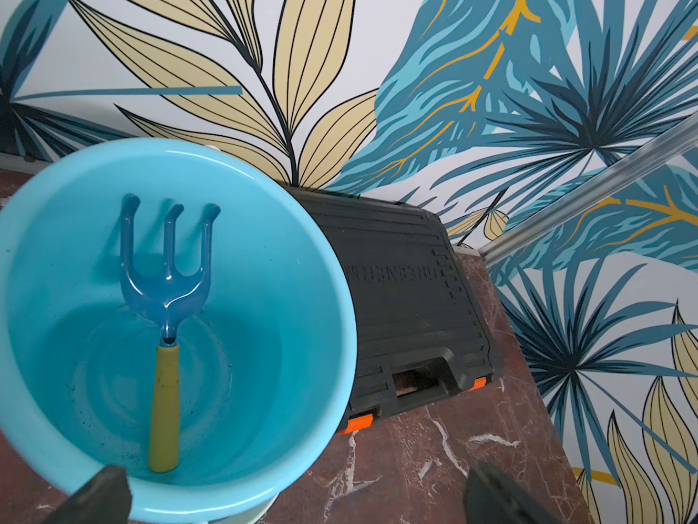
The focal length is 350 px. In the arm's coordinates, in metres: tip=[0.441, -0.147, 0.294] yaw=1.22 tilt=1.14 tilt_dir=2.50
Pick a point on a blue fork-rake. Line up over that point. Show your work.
Blue fork-rake: pixel (166, 297)
Spot straight below the gripper: (192, 498)
Offset right in the picture ≈ -0.018 m
Offset up in the picture ≈ 0.131 m
Picture right, in the arm's axes = (cos(yaw), sin(yaw)) = (cos(1.22), sin(1.22)) = (0.344, 0.939)
Picture up, in the arm's axes = (-sin(yaw), cos(yaw)) = (-0.939, 0.344)
Move = offset right × picture right + offset up × picture up = -0.018 × (0.344, 0.939) + 0.131 × (-0.939, 0.344) = (-0.129, 0.028) m
Target = tip + move = (0.441, -0.147) + (-0.129, 0.028) = (0.312, -0.119) m
Distance to move = √((-0.129)² + 0.028²) = 0.132 m
Lined up already (within 0.02 m)? 0.132 ≥ 0.02, so no
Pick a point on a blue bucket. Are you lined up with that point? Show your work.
Blue bucket: pixel (275, 308)
Spot straight below the gripper: (192, 498)
Offset right in the picture ≈ 0.075 m
Offset up in the picture ≈ 0.145 m
Picture right, in the arm's axes = (cos(yaw), sin(yaw)) = (cos(1.22), sin(1.22)) = (0.344, 0.939)
Picture up, in the arm's axes = (-sin(yaw), cos(yaw)) = (-0.939, 0.344)
Move = offset right × picture right + offset up × picture up = 0.075 × (0.344, 0.939) + 0.145 × (-0.939, 0.344) = (-0.110, 0.120) m
Target = tip + move = (0.441, -0.147) + (-0.110, 0.120) = (0.331, -0.027) m
Distance to move = √((-0.110)² + 0.120²) = 0.163 m
Lined up (within 0.02 m)? 0.163 ≥ 0.02, so no
